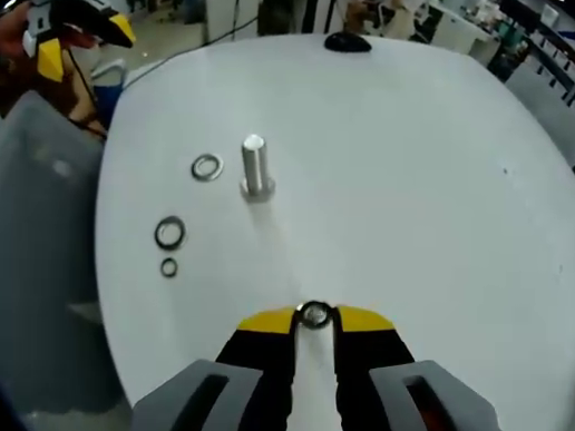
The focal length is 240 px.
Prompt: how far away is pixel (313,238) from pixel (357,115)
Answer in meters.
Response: Roughly 0.194 m in a straight line.

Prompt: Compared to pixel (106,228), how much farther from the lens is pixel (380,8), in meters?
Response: About 1.102 m.

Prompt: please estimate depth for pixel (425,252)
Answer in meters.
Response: Close to 0.208 m.

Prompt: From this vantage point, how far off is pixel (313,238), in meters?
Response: Roughly 0.211 m from the viewpoint.

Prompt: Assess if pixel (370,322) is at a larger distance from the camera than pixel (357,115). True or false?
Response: false

